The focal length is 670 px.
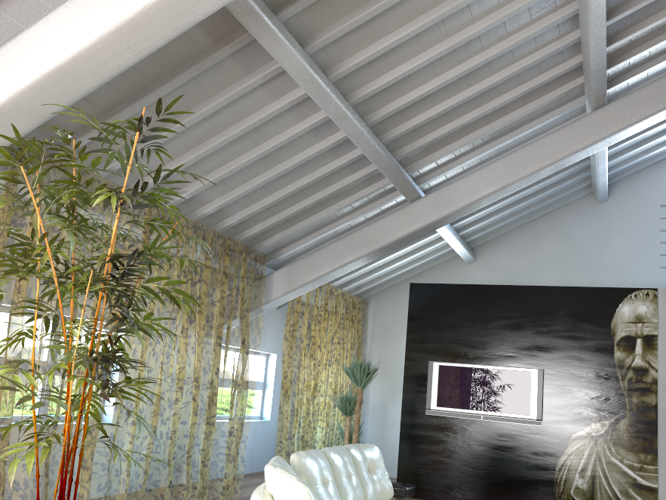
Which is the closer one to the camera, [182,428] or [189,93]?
[189,93]

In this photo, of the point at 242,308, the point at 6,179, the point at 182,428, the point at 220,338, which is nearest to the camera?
the point at 6,179

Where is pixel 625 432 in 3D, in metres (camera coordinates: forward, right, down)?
(7.25, 3.17, 1.98)

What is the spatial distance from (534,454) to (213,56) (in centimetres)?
568

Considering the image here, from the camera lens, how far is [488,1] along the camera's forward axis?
490cm

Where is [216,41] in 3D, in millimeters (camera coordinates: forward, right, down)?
(4295, -743, -1335)

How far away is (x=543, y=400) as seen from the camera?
7.64m

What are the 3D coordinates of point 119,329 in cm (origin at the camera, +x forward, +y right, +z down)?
(330, -106, 40)

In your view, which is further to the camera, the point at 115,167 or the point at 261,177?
the point at 261,177

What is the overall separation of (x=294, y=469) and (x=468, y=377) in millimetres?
4497

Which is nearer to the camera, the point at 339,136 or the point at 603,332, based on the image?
the point at 339,136

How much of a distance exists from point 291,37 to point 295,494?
2832 mm

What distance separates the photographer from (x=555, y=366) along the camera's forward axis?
7675 mm

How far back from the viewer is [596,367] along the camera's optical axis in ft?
24.6

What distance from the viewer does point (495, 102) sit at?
624cm

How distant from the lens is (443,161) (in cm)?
708

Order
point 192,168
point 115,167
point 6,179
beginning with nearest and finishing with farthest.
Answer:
point 6,179
point 115,167
point 192,168

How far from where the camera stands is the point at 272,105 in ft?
16.7

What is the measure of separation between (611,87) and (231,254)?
589cm

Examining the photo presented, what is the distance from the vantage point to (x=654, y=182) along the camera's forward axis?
931 cm

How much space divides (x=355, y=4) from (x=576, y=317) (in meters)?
4.83

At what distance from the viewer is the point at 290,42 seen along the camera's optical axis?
422 centimetres

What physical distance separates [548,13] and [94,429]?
1045 cm
